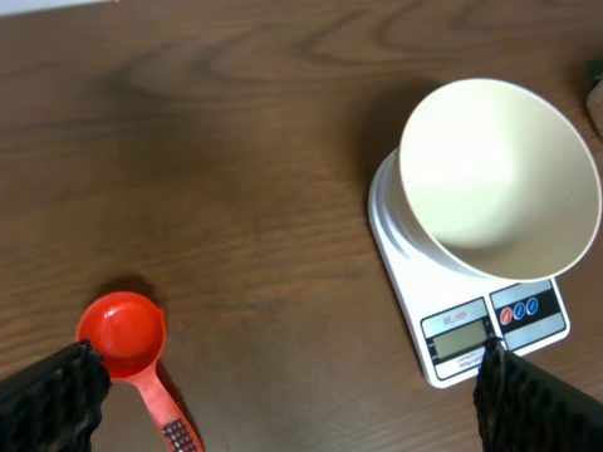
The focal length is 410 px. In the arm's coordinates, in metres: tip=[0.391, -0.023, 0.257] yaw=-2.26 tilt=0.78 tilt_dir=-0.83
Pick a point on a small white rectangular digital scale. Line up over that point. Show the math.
Small white rectangular digital scale: pixel (462, 309)
Where the gripper would land: (248, 362)
Error right in the image ≈ 0.187 m
Error up in the image ≈ 0.047 m
Image right, in the arm's axes = (cos(yaw), sin(yaw)) = (cos(-2.26), sin(-2.26)) = (-0.636, -0.772)
Image up, in the arm's axes = (-sin(yaw), cos(yaw)) = (0.772, -0.636)
Move = error right × image right + error up × image up = 0.187 × (-0.636, -0.772) + 0.047 × (0.772, -0.636) = (-0.083, -0.174) m
Goal = tip + move = (0.391, -0.023) + (-0.083, -0.174) = (0.308, -0.197) m
Length of the move = √((-0.083)² + (-0.174)²) = 0.193 m
Lined up to begin with (within 0.02 m)? 0.193 ≥ 0.02, so no
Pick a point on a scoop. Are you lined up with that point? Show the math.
Scoop: pixel (122, 325)
Where the gripper would land: (248, 362)
Error right in the image ≈ -0.102 m
Error up in the image ≈ 0.026 m
Image right, in the arm's axes = (cos(yaw), sin(yaw)) = (cos(-2.26), sin(-2.26)) = (-0.636, -0.772)
Image up, in the arm's axes = (-sin(yaw), cos(yaw)) = (0.772, -0.636)
Move = error right × image right + error up × image up = -0.102 × (-0.636, -0.772) + 0.026 × (0.772, -0.636) = (0.085, 0.062) m
Goal = tip + move = (0.391, -0.023) + (0.085, 0.062) = (0.476, 0.039) m
Length of the move = √(0.085² + 0.062²) = 0.105 m
Lined up (within 0.02 m)? 0.105 ≥ 0.02, so no
